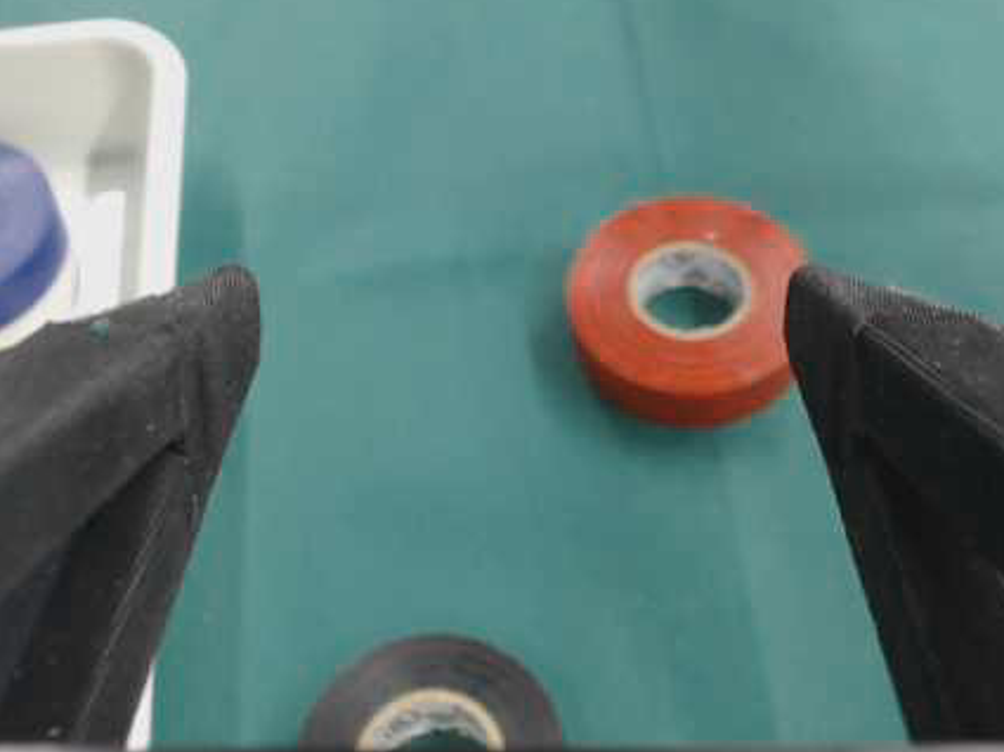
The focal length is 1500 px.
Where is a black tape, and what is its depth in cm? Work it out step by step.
Location: (421, 686)
Opposite edges: (324, 694), (544, 694)
Apparent size = 544 − 324 = 220 px
True size ≈ 5.5 cm
Distance = focal length × true size ÷ apparent size = 1500 × 5.5 ÷ 220 = 37.5 cm
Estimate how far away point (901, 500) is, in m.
0.14
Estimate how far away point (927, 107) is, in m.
0.52
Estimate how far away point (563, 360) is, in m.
0.46
